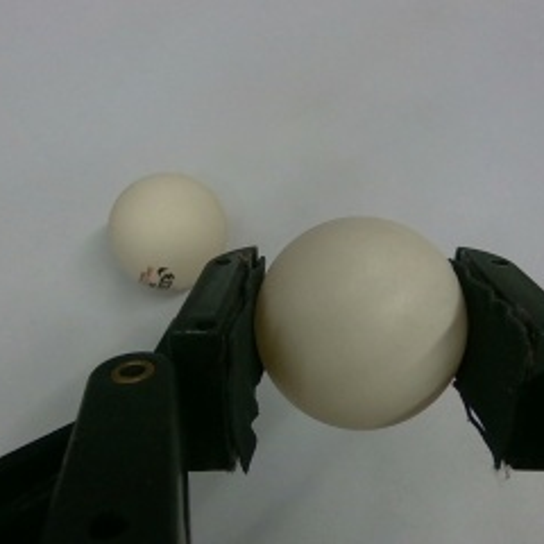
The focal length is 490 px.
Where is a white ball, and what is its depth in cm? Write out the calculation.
Position in the image: (361, 313)
Edges: (257, 323), (465, 323)
Apparent size = 465 - 257 = 208 px
Physical size ~ 3.7 cm
Distance = focal length * physical size / apparent size = 490 * 3.7 / 208 = 8.7 cm
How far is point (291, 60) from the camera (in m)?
0.239
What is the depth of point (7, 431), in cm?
15.8
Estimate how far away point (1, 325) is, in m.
0.172
